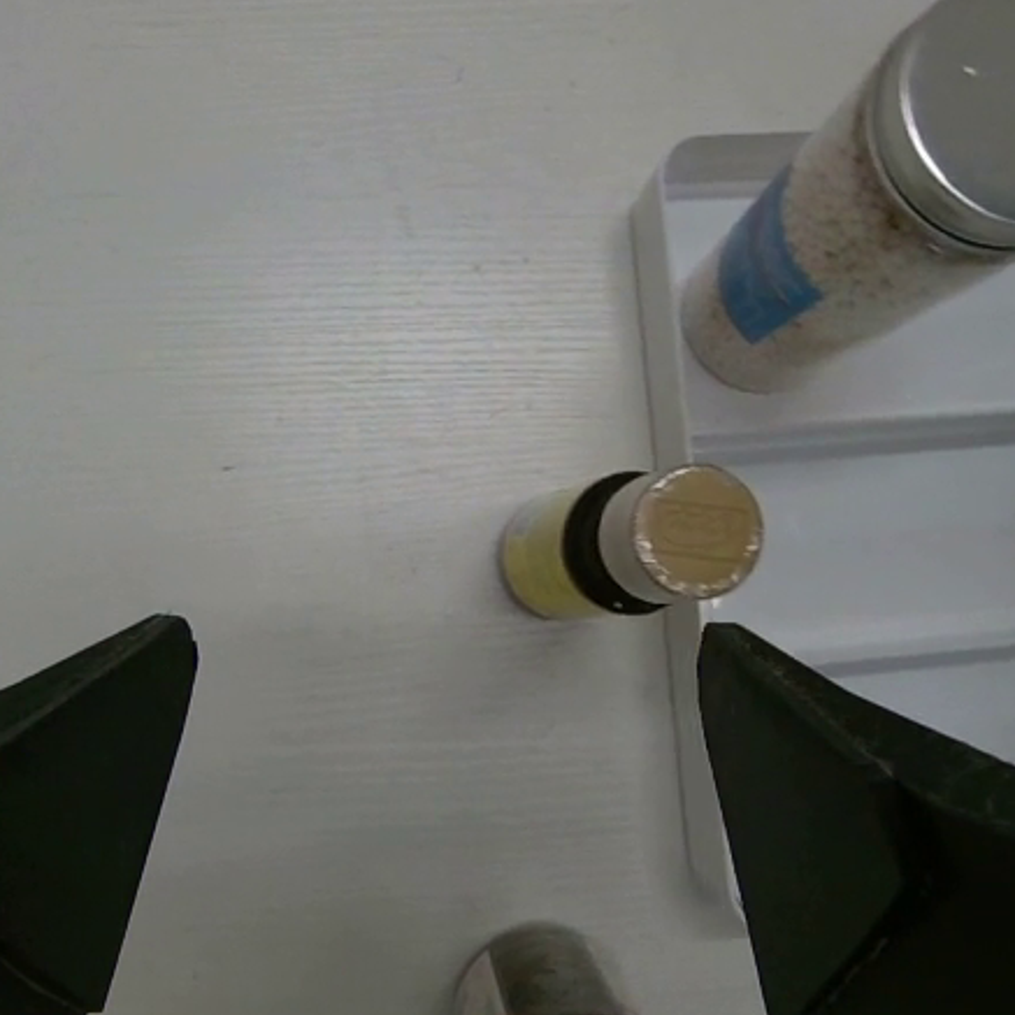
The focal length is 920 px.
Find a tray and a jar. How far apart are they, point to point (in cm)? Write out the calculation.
Tray: at (983, 493), depth ≈ 34.5 cm
Jar: at (992, 128), depth ≈ 19.2 cm
Difference across the image ≈ 10.9 cm
Depth difference = 34.5 − 19.2 = 15.3 cm
Distance = √(difference across the image² + depth difference²) = √(10.9² + 15.3²) = 18.8 cm
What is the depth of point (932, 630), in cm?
34.1
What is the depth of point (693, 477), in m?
0.184
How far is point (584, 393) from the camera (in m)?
0.339
